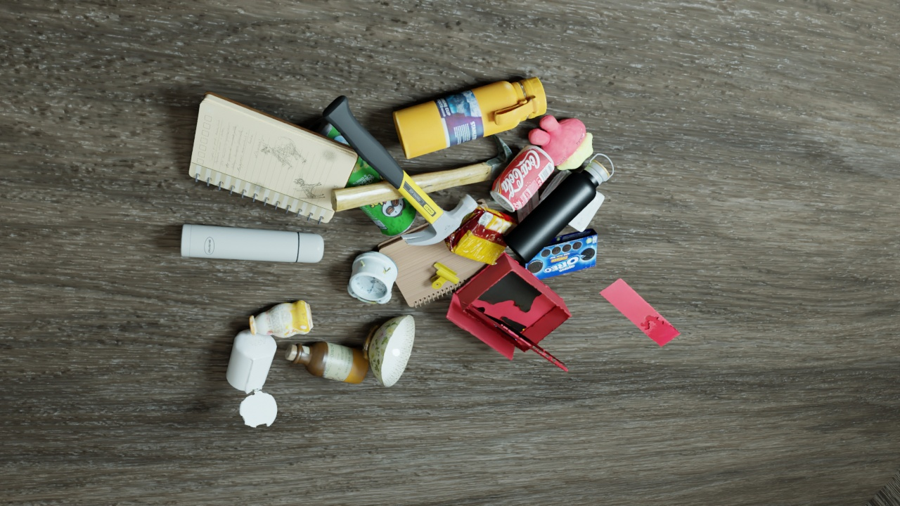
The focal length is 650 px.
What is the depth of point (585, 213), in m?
1.174
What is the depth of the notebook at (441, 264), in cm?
120.2
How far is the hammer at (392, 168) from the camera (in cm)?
95.7
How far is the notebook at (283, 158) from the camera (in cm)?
95.7
